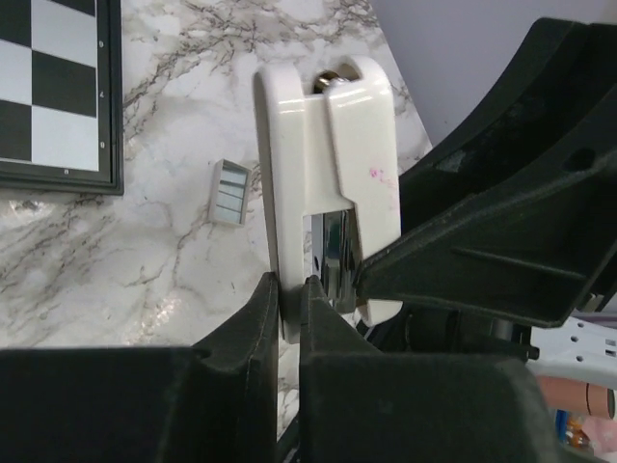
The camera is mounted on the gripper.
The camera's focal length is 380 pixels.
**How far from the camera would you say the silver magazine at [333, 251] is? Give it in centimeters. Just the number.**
14.2

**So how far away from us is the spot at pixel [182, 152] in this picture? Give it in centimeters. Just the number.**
31.0

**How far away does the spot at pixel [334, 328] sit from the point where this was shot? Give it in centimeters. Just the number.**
9.1

